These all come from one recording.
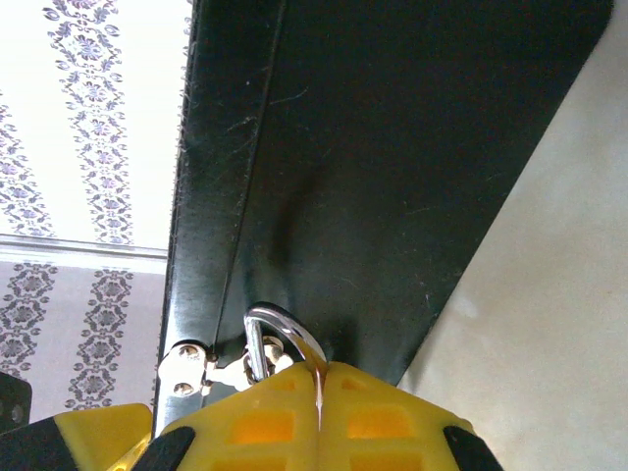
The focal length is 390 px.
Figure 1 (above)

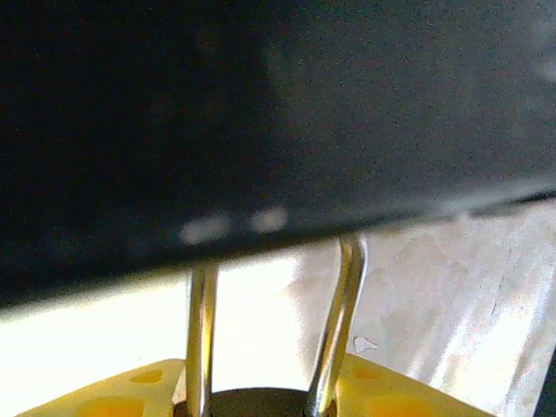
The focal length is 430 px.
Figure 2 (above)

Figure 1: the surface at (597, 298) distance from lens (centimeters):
8
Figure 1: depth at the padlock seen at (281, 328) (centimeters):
9
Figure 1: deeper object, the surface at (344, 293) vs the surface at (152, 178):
surface at (152, 178)
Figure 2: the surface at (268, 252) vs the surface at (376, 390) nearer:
surface at (376, 390)
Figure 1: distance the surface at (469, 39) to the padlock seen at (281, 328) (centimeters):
8
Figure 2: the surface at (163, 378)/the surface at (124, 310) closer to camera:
surface at (163, 378)
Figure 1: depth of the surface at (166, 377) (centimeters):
11
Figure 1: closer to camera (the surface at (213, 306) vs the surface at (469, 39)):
surface at (469, 39)
